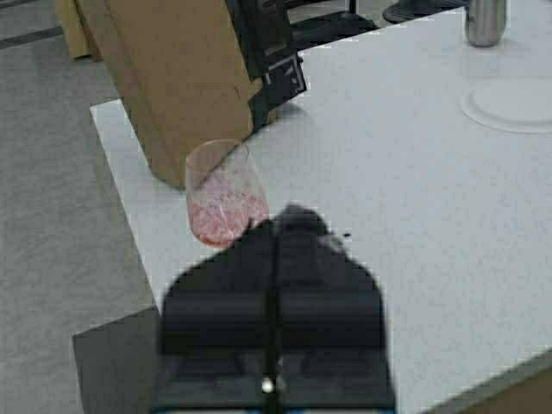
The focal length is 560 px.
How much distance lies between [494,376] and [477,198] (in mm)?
290

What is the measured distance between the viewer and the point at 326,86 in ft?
3.64

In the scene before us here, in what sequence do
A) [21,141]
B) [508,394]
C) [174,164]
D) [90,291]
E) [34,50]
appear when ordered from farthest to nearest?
[34,50] → [21,141] → [90,291] → [174,164] → [508,394]

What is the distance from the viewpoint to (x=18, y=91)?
347.2cm

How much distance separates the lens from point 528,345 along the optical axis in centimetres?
56.2

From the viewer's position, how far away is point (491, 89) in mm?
1022

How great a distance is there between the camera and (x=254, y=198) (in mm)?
527

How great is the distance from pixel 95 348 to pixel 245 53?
4.004 ft

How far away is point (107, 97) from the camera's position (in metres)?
3.29

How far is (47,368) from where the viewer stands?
1.69 meters

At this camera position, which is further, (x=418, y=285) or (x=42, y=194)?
(x=42, y=194)

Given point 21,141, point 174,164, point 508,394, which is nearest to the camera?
point 508,394

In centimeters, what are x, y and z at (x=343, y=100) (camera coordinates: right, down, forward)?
(8.4, -17.8, 105.1)

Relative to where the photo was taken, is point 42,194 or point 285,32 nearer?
point 285,32

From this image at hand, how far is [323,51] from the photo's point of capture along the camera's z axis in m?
1.26

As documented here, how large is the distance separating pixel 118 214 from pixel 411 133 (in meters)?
1.69

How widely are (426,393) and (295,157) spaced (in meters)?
0.47

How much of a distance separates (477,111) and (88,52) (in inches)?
134.81

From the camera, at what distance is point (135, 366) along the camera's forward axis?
165.0 centimetres

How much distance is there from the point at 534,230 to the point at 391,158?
252 mm

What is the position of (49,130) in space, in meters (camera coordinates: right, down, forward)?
(-1.352, -0.346, 2.996)

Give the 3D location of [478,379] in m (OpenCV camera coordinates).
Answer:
(0.173, 0.180, 0.537)

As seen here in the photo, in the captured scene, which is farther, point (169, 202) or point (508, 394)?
point (169, 202)
